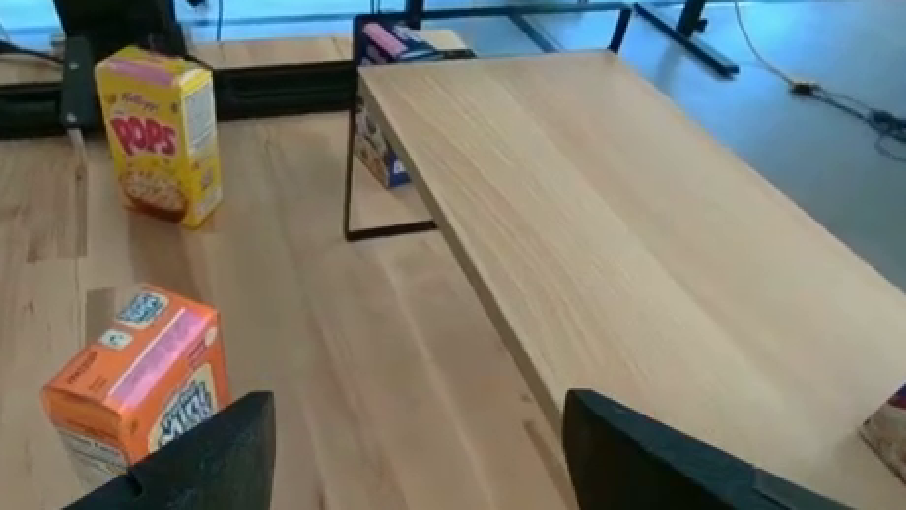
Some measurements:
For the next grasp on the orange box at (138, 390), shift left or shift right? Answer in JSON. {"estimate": "left"}
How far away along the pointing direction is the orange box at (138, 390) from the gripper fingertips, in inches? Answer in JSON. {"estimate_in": 5.4}
